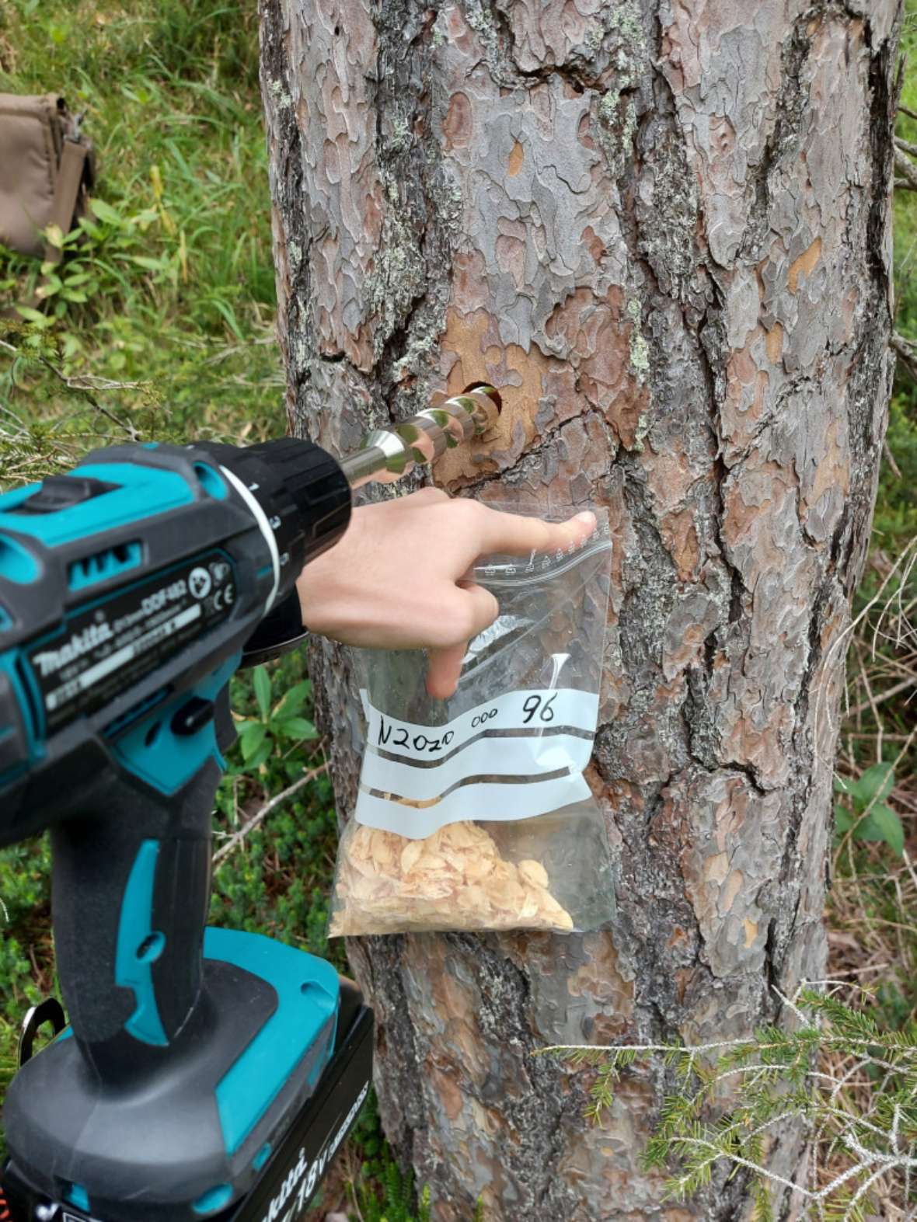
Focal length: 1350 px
Question: What is the true 3D distance from the metal drill bit shaft at column 421, row 437 to the white label on bag at column 477, row 761 (centimeters)? A rough figure will do.
Answer: 14

Question: How far is it from the drill handle at column 143, row 887 over to the plastic zip-lock bag at column 488, row 767 (centimeters)? A rough figure will do.
Answer: 17

Question: which of the drill handle at column 143, row 887 and the plastic zip-lock bag at column 488, row 767 does the camera see from farther away
Answer: plastic zip-lock bag

Question: Give the depth of the spot at pixel column 560, row 391 relative to the camera. I need it in centimeters. A rough figure will do.
Answer: 48

Question: From the camera's point of view, is the metal drill bit shaft at column 421, row 437 more than 92 centimeters away?
Answer: no

Question: From the spot at pixel column 560, row 391, how far is the spot at pixel column 721, row 361 (centimeters)? A rough figure will do.
Answer: 6

